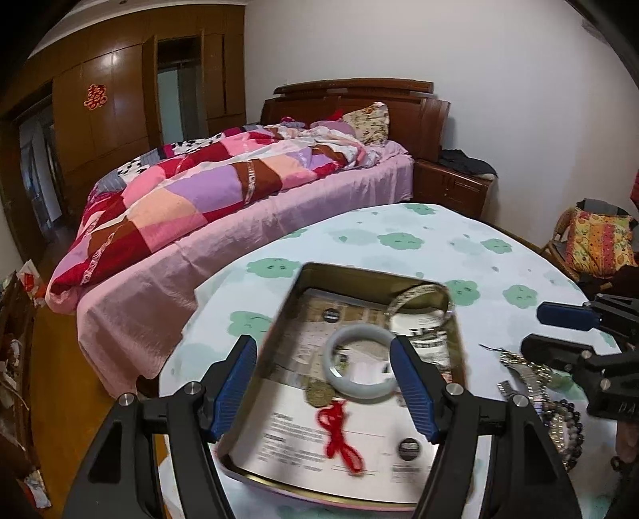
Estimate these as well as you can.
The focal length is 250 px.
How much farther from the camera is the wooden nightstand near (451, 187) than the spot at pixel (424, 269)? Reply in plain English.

1051 mm, approximately.

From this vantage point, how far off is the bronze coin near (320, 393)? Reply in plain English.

That's 179 mm.

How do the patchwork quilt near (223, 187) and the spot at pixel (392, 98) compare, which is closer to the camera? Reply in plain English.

The patchwork quilt near (223, 187) sits closer.

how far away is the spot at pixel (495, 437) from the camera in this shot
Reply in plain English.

Close to 57 mm.

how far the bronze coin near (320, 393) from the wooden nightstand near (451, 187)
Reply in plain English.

Estimated: 1587 mm.

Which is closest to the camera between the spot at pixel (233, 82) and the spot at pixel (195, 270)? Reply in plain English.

The spot at pixel (195, 270) is in front.

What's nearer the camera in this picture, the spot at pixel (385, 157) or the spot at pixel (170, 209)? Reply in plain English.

The nearer one is the spot at pixel (170, 209).

